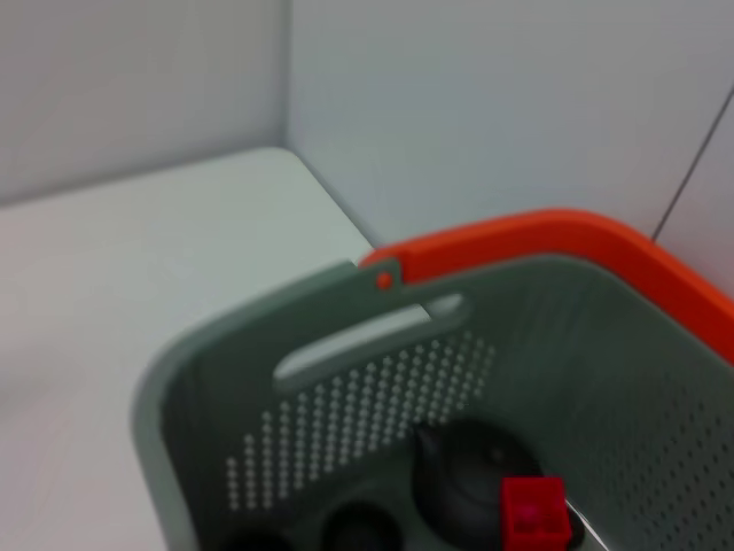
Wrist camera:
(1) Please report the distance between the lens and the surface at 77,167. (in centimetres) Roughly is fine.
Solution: 60 centimetres
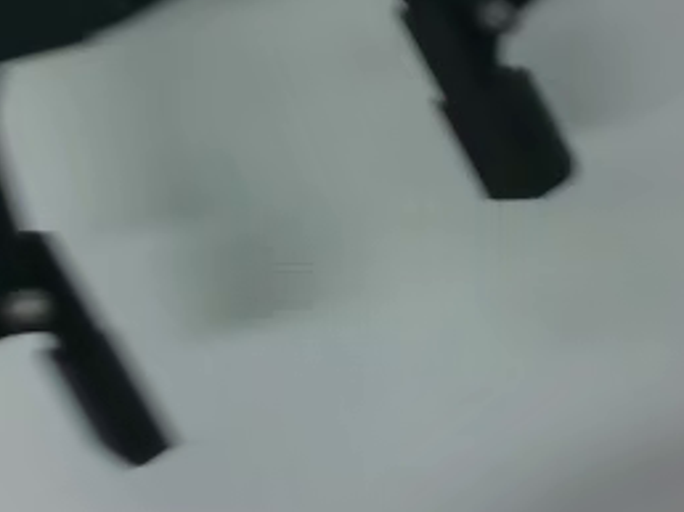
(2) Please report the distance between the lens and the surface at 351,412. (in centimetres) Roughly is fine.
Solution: 27 centimetres
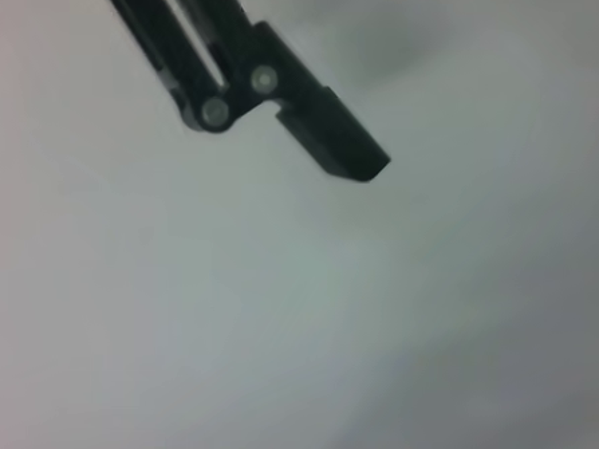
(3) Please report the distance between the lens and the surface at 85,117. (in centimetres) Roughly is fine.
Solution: 23 centimetres
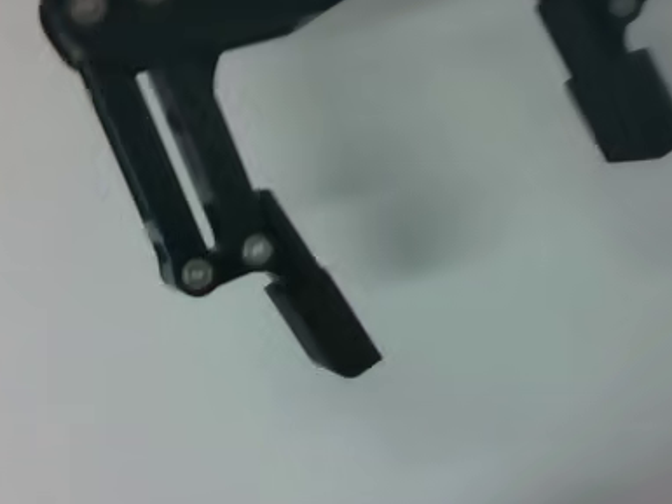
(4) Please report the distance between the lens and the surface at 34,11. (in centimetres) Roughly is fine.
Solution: 27 centimetres
